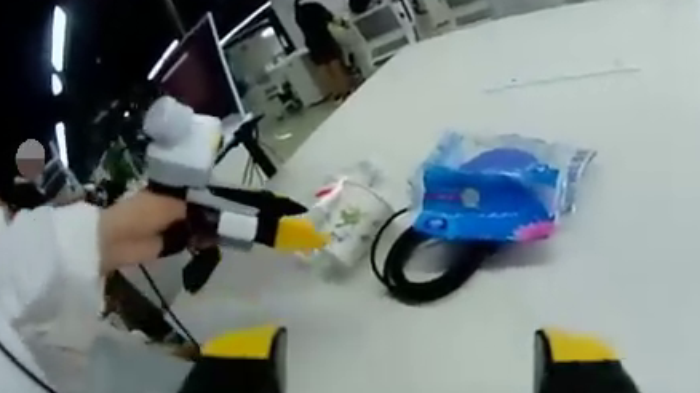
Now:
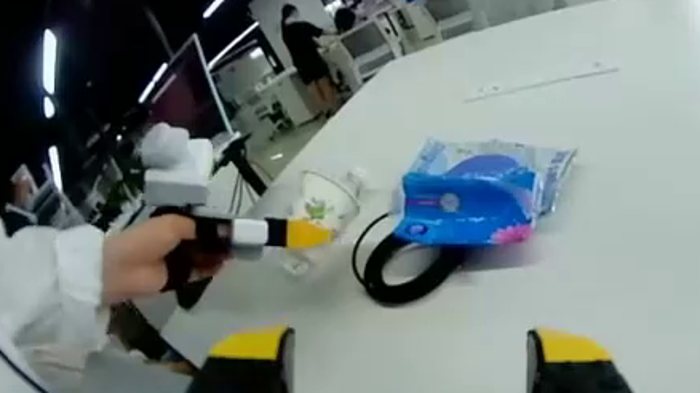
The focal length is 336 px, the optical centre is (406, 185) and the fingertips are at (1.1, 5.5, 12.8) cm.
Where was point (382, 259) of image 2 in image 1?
[403, 254]
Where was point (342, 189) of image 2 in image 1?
[357, 178]
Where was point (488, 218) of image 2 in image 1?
[509, 214]
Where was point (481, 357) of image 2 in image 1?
[498, 357]
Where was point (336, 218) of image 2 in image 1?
[351, 208]
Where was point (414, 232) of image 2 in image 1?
[434, 226]
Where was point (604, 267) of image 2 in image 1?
[622, 271]
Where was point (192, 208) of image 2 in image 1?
[187, 191]
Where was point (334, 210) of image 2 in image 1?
[348, 200]
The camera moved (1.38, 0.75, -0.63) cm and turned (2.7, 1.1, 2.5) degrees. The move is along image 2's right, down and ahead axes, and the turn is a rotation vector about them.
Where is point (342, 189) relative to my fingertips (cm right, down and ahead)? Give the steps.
Match in image 1: (357, 178)
Lens distortion: small
Without the rotation = (357, 178) rotated by (-2.7, -1.1, -2.5) degrees = (350, 196)
Parallax in x = 350 - 342 = 8 px, too small to triangulate
Estimated depth ~ 34.3 cm
Right of the camera = (x - centre x) * depth / focal length = (342 - 406) * 34.3 / 336 = -6.5 cm
Down from the camera = (y - centre y) * depth / focal length = (189 - 185) * 34.3 / 336 = 0.4 cm
Offset = (right, down, depth) - fingertips = (-6.5, 0.4, 34.3) - (1.1, 5.5, 12.8) = (-7.6, -5.1, 21.5) cm
Is that point where the fingertips would close? no
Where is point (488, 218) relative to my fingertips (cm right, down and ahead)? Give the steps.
Match in image 1: (509, 214)
Lens distortion: too large to triangulate
Estimated depth ~ 30.2 cm
Right of the camera = (x - centre x) * depth / focal length = (488 - 406) * 30.2 / 336 = 7.4 cm
Down from the camera = (y - centre y) * depth / focal length = (218 - 185) * 30.2 / 336 = 3.0 cm
Offset = (right, down, depth) - fingertips = (7.4, 3.0, 30.2) - (1.1, 5.5, 12.8) = (6.3, -2.5, 17.4) cm
Is that point where the fingertips would close? no
